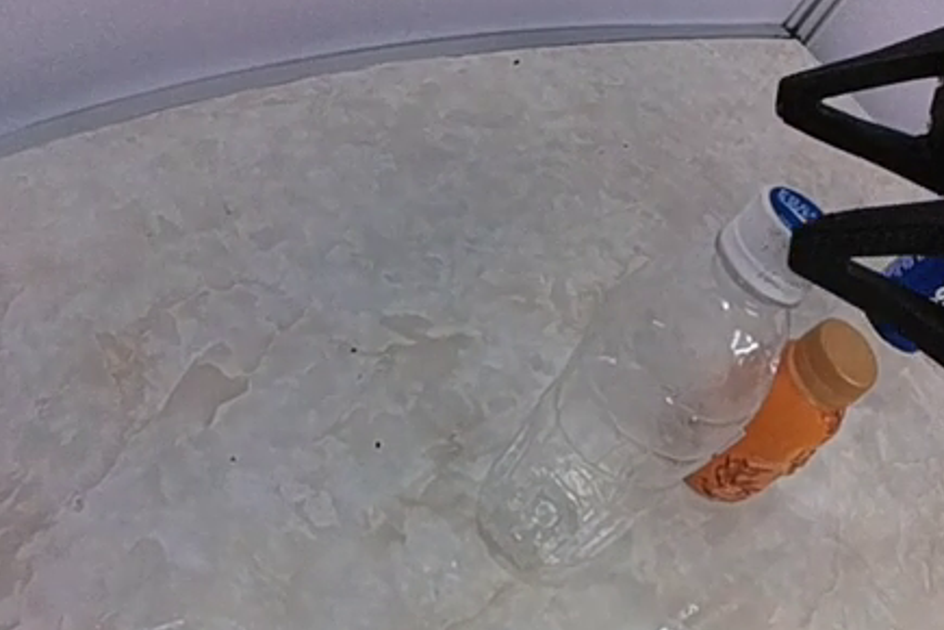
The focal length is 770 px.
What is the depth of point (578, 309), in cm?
44.6
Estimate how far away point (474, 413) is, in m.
0.38
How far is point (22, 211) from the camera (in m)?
0.33
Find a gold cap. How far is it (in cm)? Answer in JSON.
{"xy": [834, 357], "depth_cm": 33.6}
